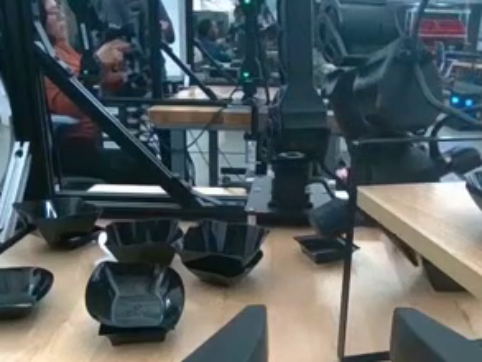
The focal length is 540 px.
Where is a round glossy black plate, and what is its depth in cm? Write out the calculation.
Pixel: (134, 295)
Endpoints: (86, 303), (183, 303)
Size in the image = 183 - 86 = 97 px
Real size ~ 8.9 cm
Depth = focal length * real size / size in the image = 540 * 8.9 / 97 = 49.5 cm
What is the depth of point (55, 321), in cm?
52.7
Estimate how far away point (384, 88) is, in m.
0.468
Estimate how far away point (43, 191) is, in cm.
85.3
